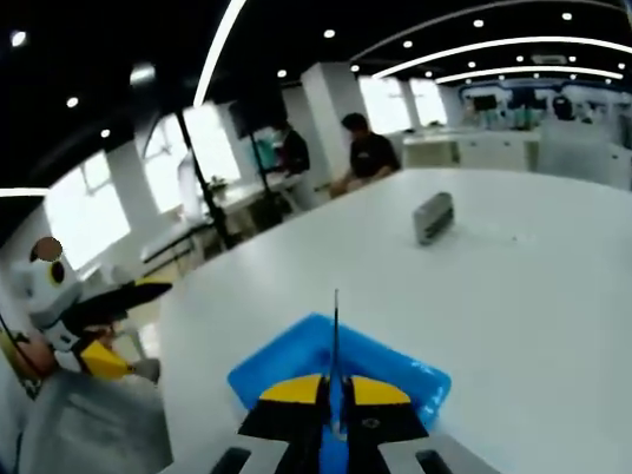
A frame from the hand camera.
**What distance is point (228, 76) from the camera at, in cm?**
approximately 315.3 cm

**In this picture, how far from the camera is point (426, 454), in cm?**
approximately 4.1 cm

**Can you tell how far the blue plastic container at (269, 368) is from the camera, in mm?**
approximately 232 mm

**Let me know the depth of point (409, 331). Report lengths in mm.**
approximately 260 mm

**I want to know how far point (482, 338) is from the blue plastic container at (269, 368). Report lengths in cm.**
approximately 23.1 cm

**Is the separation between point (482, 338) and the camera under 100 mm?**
nope

